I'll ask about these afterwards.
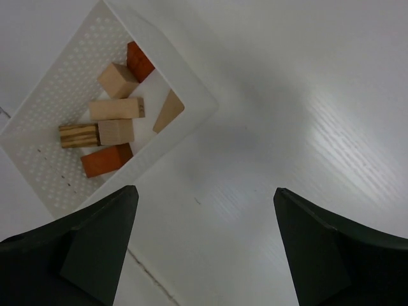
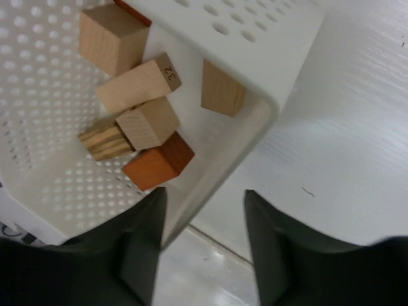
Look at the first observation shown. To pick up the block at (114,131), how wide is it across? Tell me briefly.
The block at (114,131): about 42 millimeters.
